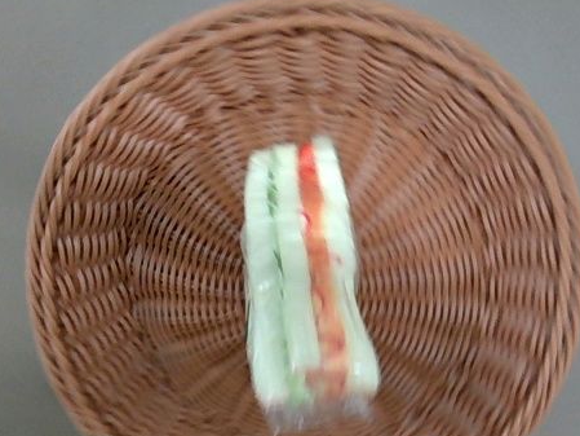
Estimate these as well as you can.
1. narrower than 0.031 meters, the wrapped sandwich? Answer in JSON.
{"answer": false}
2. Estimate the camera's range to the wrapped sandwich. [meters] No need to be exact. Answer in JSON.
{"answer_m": 0.19}
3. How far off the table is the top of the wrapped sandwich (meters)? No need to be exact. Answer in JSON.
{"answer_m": 0.14}
